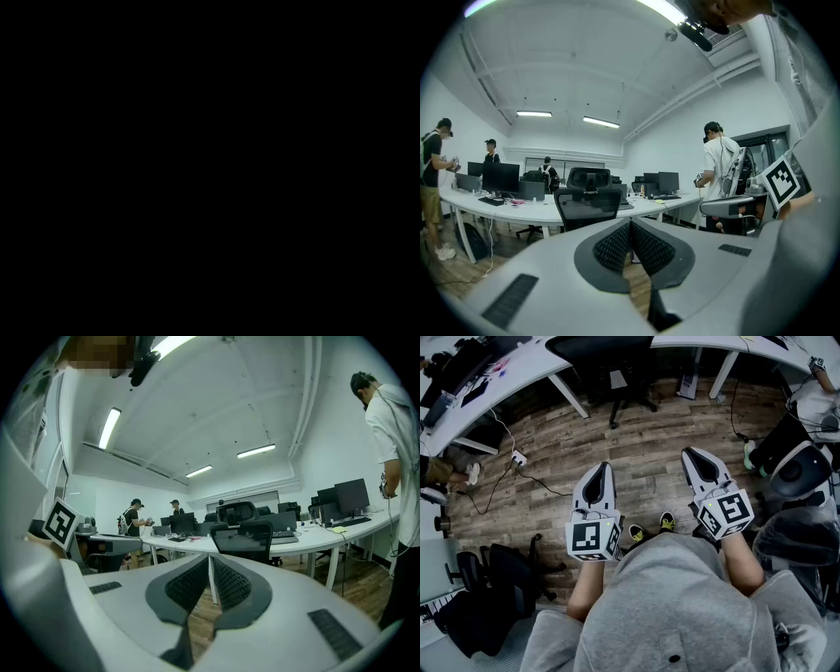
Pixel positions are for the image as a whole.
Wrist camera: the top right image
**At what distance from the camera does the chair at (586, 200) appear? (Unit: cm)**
67 cm

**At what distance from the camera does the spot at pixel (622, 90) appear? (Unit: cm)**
237 cm

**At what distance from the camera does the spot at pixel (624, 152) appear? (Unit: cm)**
471 cm

